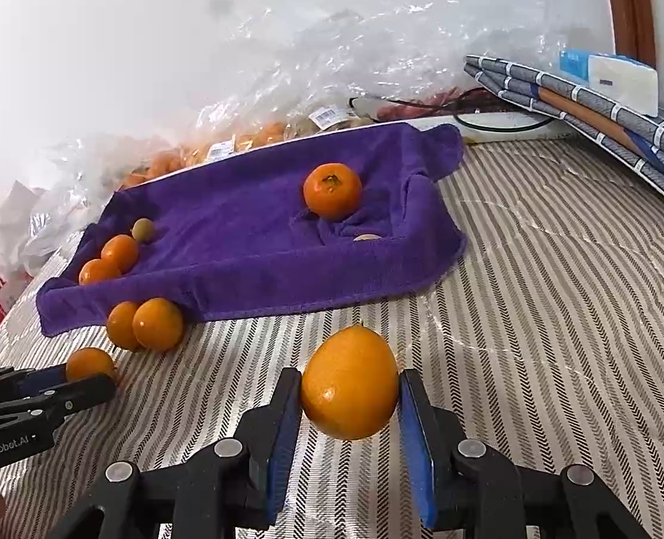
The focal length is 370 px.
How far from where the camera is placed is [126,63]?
479 mm

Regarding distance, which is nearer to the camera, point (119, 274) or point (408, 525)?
point (408, 525)

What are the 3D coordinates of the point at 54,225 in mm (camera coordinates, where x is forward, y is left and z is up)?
(364, 353, 59)

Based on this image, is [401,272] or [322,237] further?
[322,237]

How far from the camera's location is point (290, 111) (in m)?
0.467

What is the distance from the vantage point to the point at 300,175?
1.187 ft

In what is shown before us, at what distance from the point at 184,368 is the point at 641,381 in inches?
9.65

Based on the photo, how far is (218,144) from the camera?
0.480 m

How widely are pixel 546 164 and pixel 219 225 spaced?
31.0 cm

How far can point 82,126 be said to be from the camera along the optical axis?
0.547 meters

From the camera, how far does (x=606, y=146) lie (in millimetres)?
227

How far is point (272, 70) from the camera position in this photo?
1.543ft

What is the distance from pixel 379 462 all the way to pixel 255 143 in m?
0.405

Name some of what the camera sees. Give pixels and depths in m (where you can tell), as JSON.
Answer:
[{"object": "white box", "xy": [610, 81], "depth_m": 0.256}, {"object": "folded checked cloth", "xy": [658, 143]}]

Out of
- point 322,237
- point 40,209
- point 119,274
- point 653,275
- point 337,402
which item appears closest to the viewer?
point 337,402

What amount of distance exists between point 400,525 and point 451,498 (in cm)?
6.2

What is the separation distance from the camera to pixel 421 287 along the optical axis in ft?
0.640

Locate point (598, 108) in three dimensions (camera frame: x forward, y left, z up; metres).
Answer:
(0.219, -0.215, 0.135)
